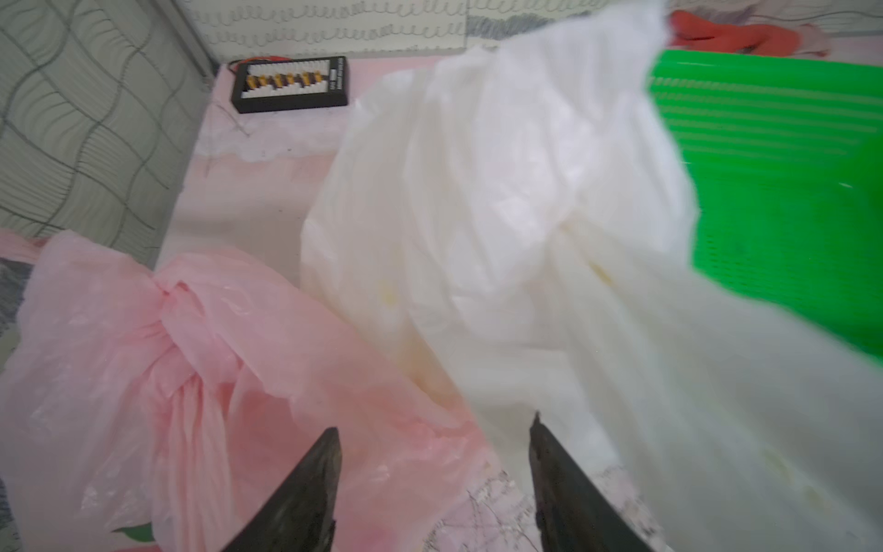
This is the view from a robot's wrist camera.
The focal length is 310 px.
[request] How far ahead of your fingertips is the green perforated plastic basket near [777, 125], counting only the way the gripper faces in millimetres? Use a full sentence.
[reply] The along-axis distance from the fingertips to the green perforated plastic basket works out to 276 mm.
[request] Determine the left-right offset of the green perforated plastic basket from the fingertips. (Unit: millimetres) Use a full sentence.
[reply] To be in line with the green perforated plastic basket, the fingertips should slide 345 mm right.
[request] how far up or down should you move the gripper, in its own frame, to line up on the green perforated plastic basket in millimetres? Use a full sentence.
[reply] Seen from the wrist camera, the green perforated plastic basket sits off the gripper axis vertically, at 68 mm up.
